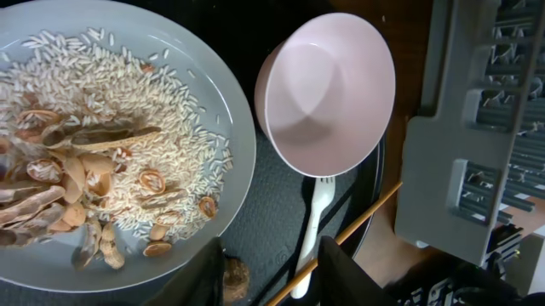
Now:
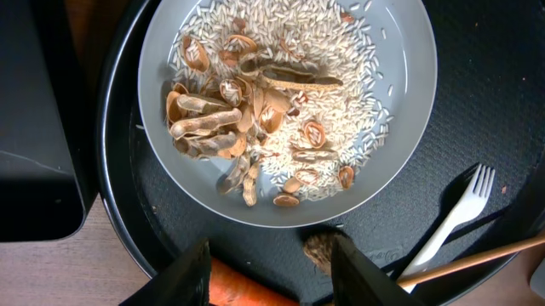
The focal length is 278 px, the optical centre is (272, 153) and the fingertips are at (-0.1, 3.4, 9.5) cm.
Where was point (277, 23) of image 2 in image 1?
[74, 89]
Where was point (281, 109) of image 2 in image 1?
[104, 170]
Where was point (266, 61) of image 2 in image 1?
[76, 128]
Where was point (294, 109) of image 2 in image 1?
[120, 165]
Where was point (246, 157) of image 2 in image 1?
[91, 223]
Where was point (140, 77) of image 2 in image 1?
out of view
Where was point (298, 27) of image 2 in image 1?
[99, 88]
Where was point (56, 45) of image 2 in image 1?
out of view
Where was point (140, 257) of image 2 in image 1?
out of view
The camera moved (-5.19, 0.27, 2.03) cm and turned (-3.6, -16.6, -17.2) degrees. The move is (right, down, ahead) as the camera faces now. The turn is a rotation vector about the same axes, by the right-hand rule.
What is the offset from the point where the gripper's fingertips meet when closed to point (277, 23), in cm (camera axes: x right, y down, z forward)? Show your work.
Same point in image 1: (74, 89)
Lens distortion: small
Corrected for the turn = (74, 89) rotated by (3.6, 16.6, 17.2) degrees = (199, 42)
Disparity in x = 199 - 277 = -78 px
Pixels from centre = 199 - 272 = -73 px
Depth = (focal length * move right - pixels from centre * move ahead) / disparity = (278 * (-5.19) - (-73) * 2.03) / (-78) = (-1442.82 - (-148.19)) / (-78) = -1294.63 / (-78) = 16.6 cm
Right of the camera = (x - centre x) * depth / focal length = (277 - 272) * 16.6 / 278 = 0.3 cm
Down from the camera = (y - centre y) * depth / focal length = (23 - 153) * 16.6 / 278 = -7.8 cm
From the fingertips = (right, down, depth) - fingertips = (0.3, -7.8, 16.6) - (-0.1, 3.4, 9.5) = (0.4, -11.2, 7.1) cm
Would closing now pinch that exact spot? no
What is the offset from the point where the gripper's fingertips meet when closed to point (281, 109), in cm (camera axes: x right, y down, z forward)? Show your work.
Same point in image 1: (104, 170)
Lens distortion: small
Corrected for the turn = (104, 170) rotated by (3.6, 16.6, 17.2) degrees = (203, 118)
Disparity in x = 203 - 281 = -78 px
Pixels from centre = 203 - 272 = -69 px
Depth = (focal length * move right - pixels from centre * move ahead) / disparity = (278 * (-5.19) - (-69) * 2.03) / (-78) = (-1442.82 - (-140.07)) / (-78) = -1302.75 / (-78) = 16.7 cm
Right of the camera = (x - centre x) * depth / focal length = (281 - 272) * 16.7 / 278 = 0.5 cm
Down from the camera = (y - centre y) * depth / focal length = (109 - 153) * 16.7 / 278 = -2.6 cm
From the fingertips = (right, down, depth) - fingertips = (0.5, -2.6, 16.7) - (-0.1, 3.4, 9.5) = (0.6, -6.0, 7.2) cm
Would closing now pinch that exact spot? no
